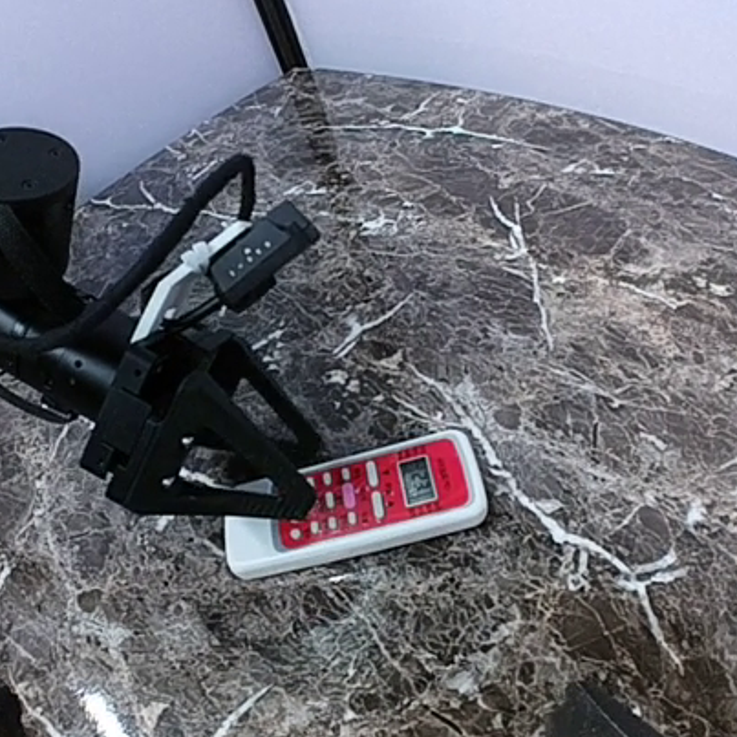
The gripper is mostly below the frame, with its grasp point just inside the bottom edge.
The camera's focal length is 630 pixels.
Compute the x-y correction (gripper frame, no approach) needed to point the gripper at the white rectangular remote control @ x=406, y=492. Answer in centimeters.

5.7 to the right / 8.0 down

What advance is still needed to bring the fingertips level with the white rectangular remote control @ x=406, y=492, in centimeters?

19.2

